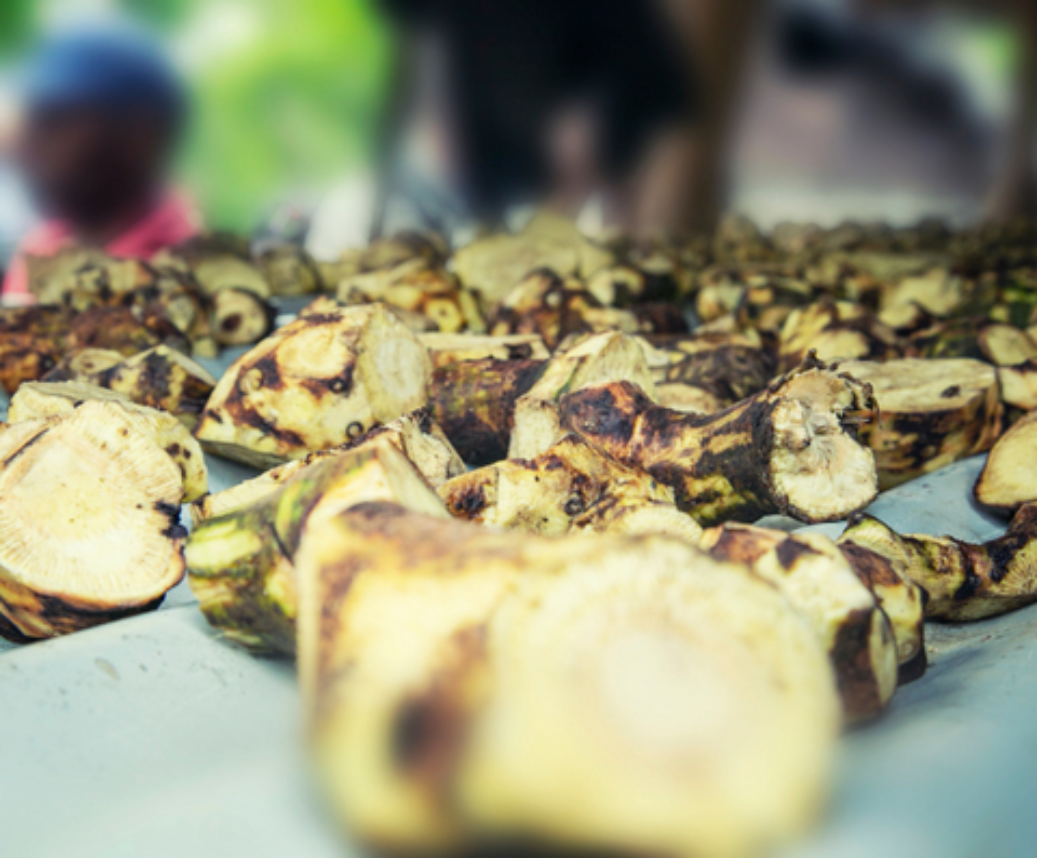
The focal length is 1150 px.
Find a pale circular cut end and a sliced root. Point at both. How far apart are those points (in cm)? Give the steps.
Pale circular cut end: pixel (819, 450), depth: about 29.7 cm
Sliced root: pixel (744, 446), depth: about 30.3 cm
Gap in the image plane: about 1.9 cm
Depth gap = 30.3 - 29.7 = 0.6 cm
Straight-line distance = sqrt(gap in the image plane^2 + depth gap^2) = sqrt(1.9^2 + 0.6^2) = 2.0 cm
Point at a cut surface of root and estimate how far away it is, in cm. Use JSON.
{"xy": [651, 709], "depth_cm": 16.9}
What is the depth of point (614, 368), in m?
0.35
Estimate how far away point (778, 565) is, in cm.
22.9
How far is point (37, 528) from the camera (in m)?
0.27
